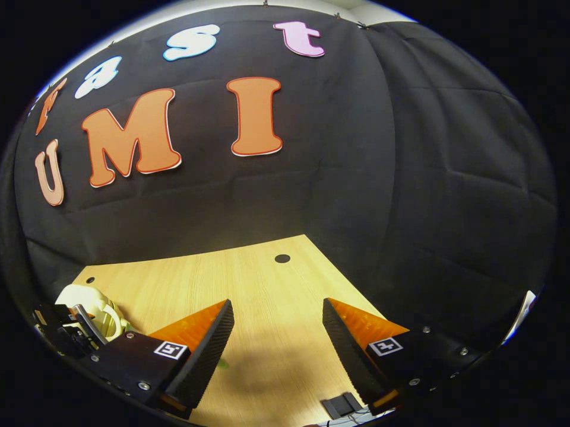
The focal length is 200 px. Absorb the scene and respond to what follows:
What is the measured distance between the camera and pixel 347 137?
2.116ft

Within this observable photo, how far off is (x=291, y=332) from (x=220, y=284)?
0.273 meters

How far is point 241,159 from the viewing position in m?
0.564

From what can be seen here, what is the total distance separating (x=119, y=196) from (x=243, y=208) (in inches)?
17.75

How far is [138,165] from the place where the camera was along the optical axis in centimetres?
44.0

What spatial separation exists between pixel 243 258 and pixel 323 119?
62.4 cm

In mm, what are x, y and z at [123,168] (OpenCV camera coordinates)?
(-501, -170, 420)

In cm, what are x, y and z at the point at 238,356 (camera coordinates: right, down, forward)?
(-8.7, 33.0, 27.4)

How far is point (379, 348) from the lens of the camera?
6.2 centimetres

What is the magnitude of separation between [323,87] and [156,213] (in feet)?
2.526

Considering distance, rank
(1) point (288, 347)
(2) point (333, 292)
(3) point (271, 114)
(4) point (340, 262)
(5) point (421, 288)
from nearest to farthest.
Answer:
(1) point (288, 347) < (2) point (333, 292) < (3) point (271, 114) < (5) point (421, 288) < (4) point (340, 262)

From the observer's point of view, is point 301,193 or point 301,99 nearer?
point 301,99

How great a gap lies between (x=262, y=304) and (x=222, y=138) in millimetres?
541

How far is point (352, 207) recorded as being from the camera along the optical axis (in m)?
0.769

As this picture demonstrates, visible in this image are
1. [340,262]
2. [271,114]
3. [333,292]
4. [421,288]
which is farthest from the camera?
[340,262]

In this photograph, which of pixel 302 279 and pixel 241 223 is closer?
pixel 302 279

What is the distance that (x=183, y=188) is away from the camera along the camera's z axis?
0.536m

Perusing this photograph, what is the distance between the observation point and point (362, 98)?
550mm

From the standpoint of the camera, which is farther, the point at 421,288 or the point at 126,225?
the point at 421,288

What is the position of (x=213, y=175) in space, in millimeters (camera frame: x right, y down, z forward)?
(-221, -137, 555)

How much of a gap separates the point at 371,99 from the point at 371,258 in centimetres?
78.7

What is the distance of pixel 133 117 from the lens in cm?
36.0

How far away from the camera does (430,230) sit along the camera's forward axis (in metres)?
0.546
